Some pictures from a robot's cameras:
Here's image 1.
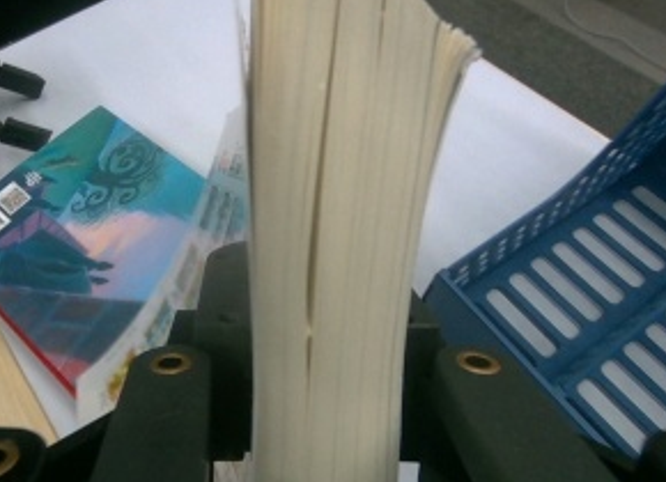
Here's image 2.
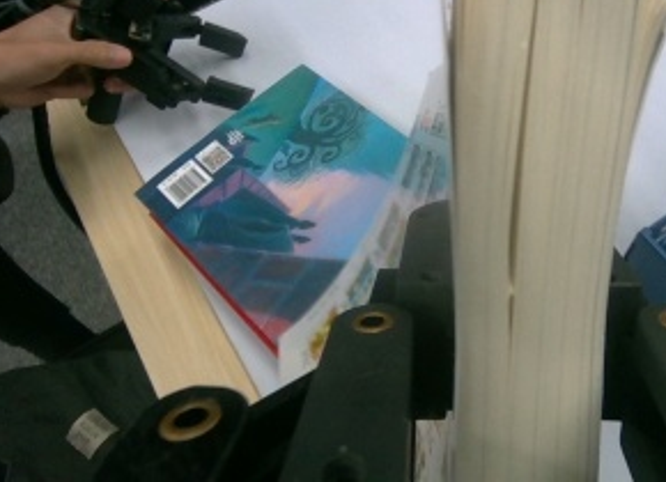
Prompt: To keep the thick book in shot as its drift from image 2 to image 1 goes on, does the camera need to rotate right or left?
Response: Left.

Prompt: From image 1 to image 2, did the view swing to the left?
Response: Yes.

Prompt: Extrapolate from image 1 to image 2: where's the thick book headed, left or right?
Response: Right.

